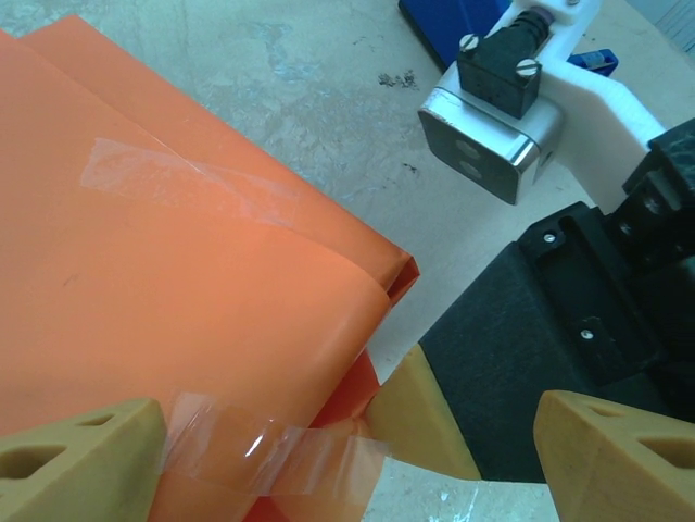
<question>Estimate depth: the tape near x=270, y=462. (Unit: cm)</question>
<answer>I'd say 11.0 cm.</answer>
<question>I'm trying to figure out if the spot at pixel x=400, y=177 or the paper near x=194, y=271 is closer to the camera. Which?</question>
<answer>Pretty sure it's the paper near x=194, y=271.</answer>
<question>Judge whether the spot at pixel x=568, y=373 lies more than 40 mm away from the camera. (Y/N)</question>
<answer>Y.</answer>
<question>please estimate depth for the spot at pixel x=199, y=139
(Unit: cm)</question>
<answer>I'd estimate 14.3 cm.</answer>
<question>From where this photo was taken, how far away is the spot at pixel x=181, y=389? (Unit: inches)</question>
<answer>The camera is 4.3 in from the spot at pixel x=181, y=389.</answer>
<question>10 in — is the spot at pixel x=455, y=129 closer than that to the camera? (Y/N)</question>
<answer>Y.</answer>
